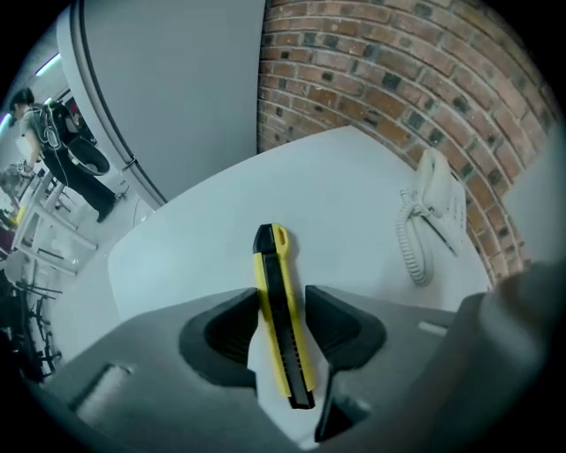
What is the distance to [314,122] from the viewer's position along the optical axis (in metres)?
0.404

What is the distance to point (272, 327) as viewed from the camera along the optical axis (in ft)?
0.301

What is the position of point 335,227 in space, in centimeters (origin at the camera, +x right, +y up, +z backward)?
(6.2, -0.3, -15.0)

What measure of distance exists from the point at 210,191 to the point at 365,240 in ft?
0.659

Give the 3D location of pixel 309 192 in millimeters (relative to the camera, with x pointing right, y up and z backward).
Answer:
(36, 43, -170)

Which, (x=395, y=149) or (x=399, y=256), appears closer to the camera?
(x=399, y=256)

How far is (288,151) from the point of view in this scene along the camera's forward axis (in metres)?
0.208

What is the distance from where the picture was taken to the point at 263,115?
516mm

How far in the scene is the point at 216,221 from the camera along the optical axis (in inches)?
5.33

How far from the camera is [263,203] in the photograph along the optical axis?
153 millimetres

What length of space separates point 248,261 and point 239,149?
23.79 inches

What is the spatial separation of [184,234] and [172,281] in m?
0.049

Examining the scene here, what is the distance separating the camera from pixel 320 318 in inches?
3.01

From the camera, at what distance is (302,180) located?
17.9 cm

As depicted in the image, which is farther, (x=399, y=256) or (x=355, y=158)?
(x=355, y=158)

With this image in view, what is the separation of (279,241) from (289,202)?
64mm

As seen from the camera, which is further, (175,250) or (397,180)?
(397,180)

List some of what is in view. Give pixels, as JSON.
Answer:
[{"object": "white table", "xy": [204, 230]}]
